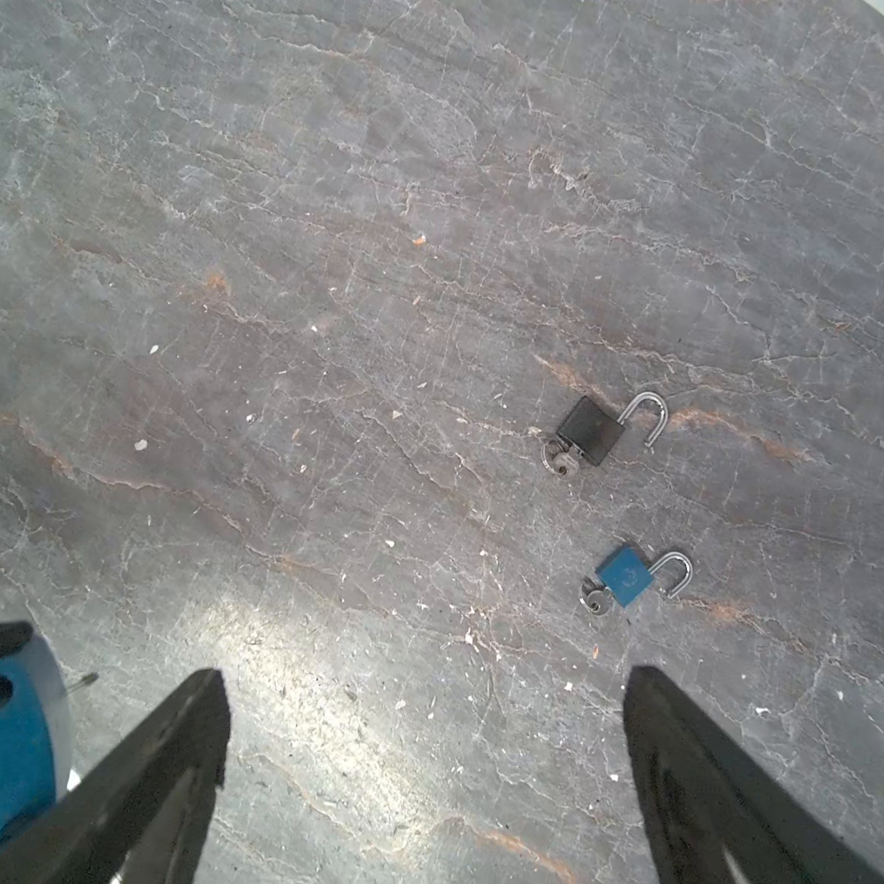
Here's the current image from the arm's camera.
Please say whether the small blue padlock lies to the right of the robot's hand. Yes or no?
Yes.

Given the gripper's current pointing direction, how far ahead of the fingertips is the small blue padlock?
16.2 centimeters.

